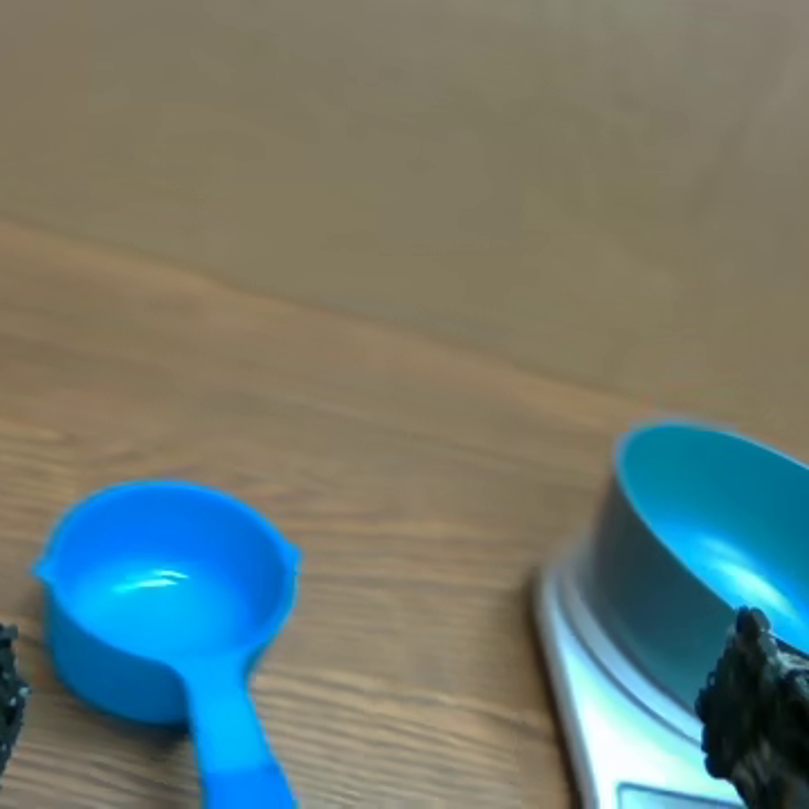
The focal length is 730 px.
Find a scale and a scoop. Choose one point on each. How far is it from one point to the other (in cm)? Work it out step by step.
Scale: at (630, 729), depth: about 30.1 cm
Scoop: at (165, 571), depth: about 30.4 cm
Offset across the image: about 20.4 cm
Depth offset = 30.4 - 30.1 = 0.3 cm
Straight-line distance = sqrt(offset across the image^2 + depth offset^2) = sqrt(20.4^2 + 0.3^2) = 20.4 cm
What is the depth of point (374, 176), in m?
0.571
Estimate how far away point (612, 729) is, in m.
0.298
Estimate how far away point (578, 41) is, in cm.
53.1
